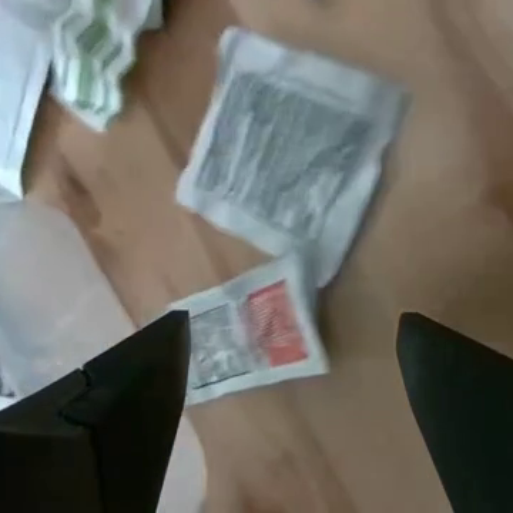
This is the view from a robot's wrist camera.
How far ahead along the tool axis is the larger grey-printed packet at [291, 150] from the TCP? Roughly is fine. ~3 centimetres
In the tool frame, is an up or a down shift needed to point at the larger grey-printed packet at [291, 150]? up
